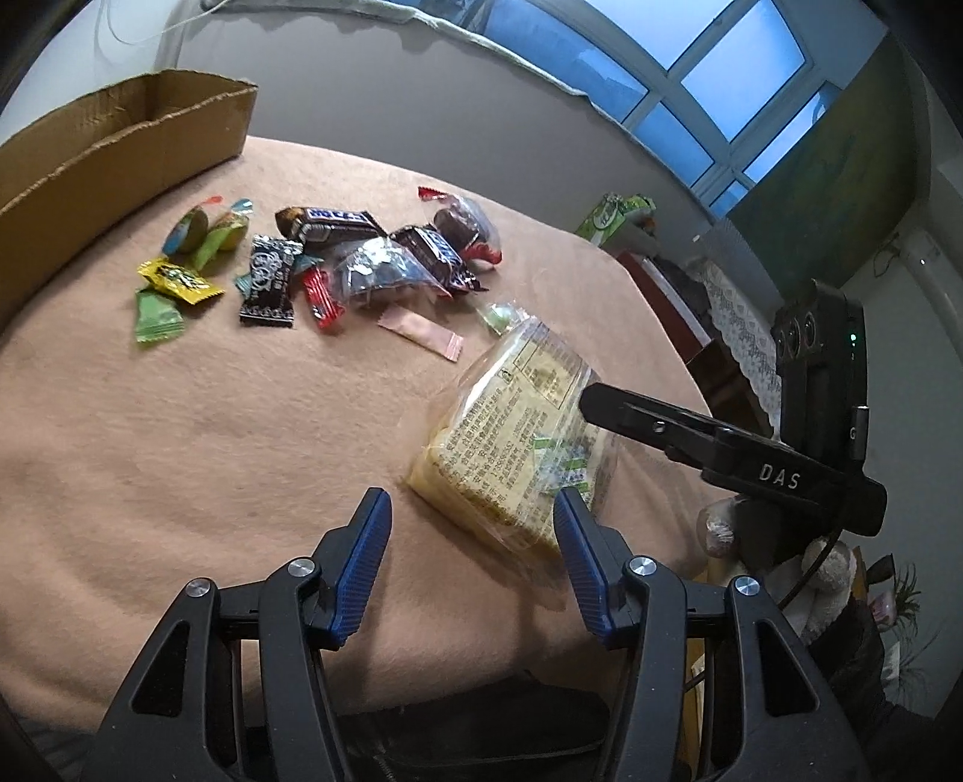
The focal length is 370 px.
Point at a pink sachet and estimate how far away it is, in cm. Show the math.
Location: (422, 331)
Edge pixels: (383, 312), (461, 351)
Size in the image = √((461 - 383)² + (351 - 312)²) = 87 px
Real size ≈ 5.0 cm
Depth = focal length × real size / size in the image = 370 × 5.0 / 87 = 21.3 cm
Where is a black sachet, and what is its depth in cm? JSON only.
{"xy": [268, 283], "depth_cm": 15.4}
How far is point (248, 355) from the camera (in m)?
0.14
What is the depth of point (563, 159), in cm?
73.0
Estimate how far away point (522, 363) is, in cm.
16.7
